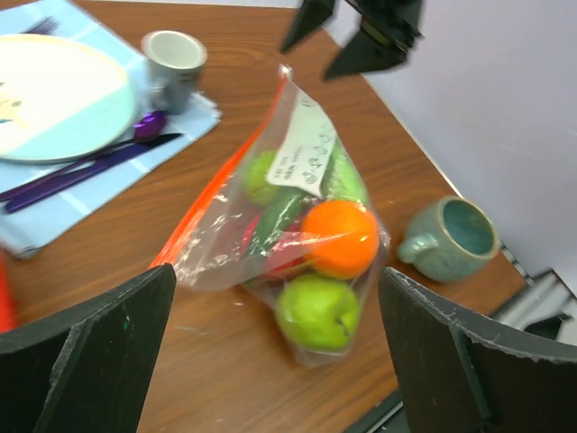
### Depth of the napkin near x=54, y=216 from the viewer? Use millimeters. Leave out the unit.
358

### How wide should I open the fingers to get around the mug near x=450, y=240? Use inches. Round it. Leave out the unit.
5

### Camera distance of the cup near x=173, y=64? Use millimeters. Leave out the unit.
430

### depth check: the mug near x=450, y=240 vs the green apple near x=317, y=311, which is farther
mug

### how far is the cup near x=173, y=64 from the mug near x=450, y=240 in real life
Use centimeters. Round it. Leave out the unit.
40

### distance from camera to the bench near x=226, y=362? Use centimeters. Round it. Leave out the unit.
35

